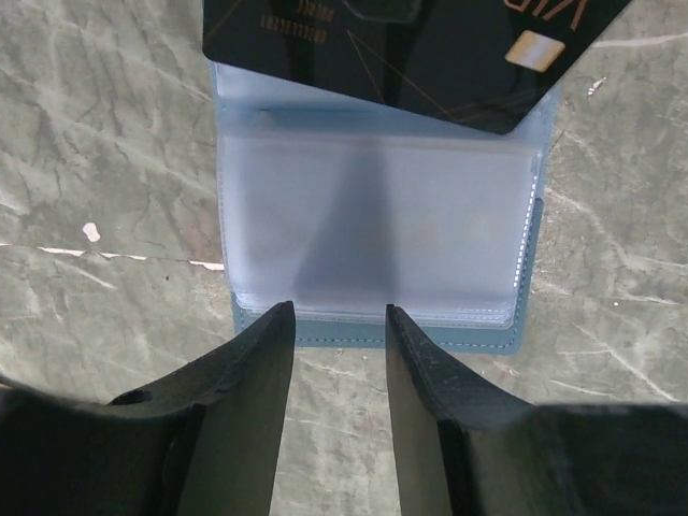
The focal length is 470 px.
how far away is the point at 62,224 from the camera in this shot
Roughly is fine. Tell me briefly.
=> Estimated at 0.17m.
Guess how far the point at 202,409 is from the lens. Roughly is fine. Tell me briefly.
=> Estimated at 0.07m.
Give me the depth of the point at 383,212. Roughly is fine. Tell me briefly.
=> I'd estimate 0.14m.
